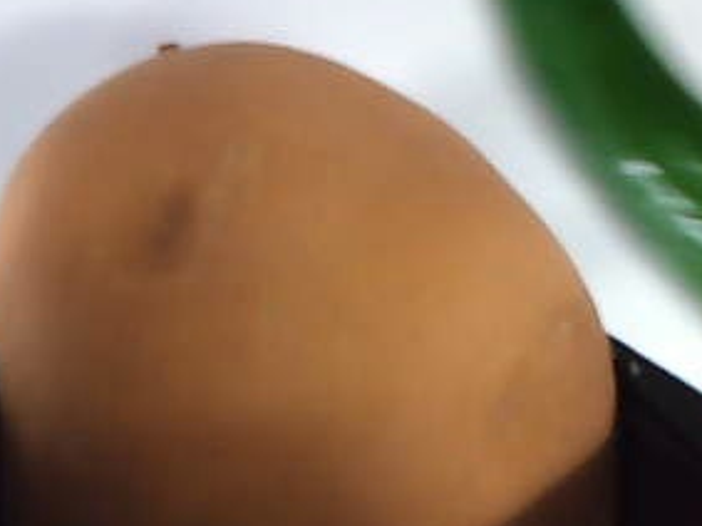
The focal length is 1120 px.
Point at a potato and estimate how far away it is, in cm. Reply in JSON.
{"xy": [301, 356], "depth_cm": 9.0}
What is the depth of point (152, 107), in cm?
10.4
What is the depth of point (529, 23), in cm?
20.1
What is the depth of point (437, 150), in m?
0.149
